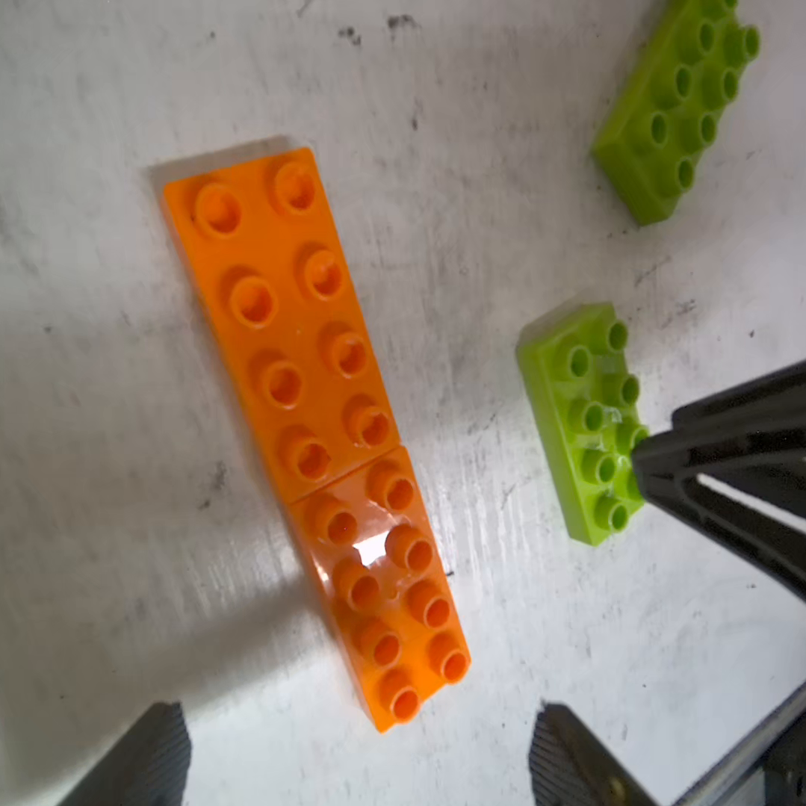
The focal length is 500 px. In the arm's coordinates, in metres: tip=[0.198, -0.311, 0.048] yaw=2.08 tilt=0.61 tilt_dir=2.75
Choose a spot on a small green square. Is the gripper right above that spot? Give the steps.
Small green square: pixel (659, 128)
Spot straight below the gripper: (294, 650)
Offset right in the image: about 0.105 m
Offset up in the image: about 0.129 m
Image right, in the arm's axes = (cos(yaw), sin(yaw)) = (cos(2.08), sin(2.08)) = (-0.487, 0.873)
Image up, in the arm's axes = (-sin(yaw), cos(yaw)) = (-0.873, -0.487)
Move = offset right * image right + offset up * image up = 0.105 * (-0.487, 0.873) + 0.129 * (-0.873, -0.487) = (-0.164, 0.029) m
New position = tip + move = (0.198, -0.311) + (-0.164, 0.029) = (0.034, -0.282) m
Length of the move = sqrt((-0.164)^2 + 0.029^2) = 0.167 m
Lined up (within 0.02 m)? 0.167 >= 0.02, so no
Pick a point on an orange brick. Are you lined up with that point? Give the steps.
Orange brick: pixel (360, 524)
Spot straight below the gripper: (294, 650)
Offset right in the image: about 0.013 m
Offset up in the image: about 0.031 m
Image right, in the arm's axes = (cos(yaw), sin(yaw)) = (cos(2.08), sin(2.08)) = (-0.487, 0.873)
Image up, in the arm's axes = (-sin(yaw), cos(yaw)) = (-0.873, -0.487)
Move = offset right * image right + offset up * image up = 0.013 * (-0.487, 0.873) + 0.031 * (-0.873, -0.487) = (-0.033, -0.004) m
New position = tip + move = (0.198, -0.311) + (-0.033, -0.004) = (0.165, -0.315) m
Length of the move = sqrt((-0.033)^2 + (-0.004)^2) = 0.033 m
Lined up (within 0.02 m)? 0.033 >= 0.02, so no
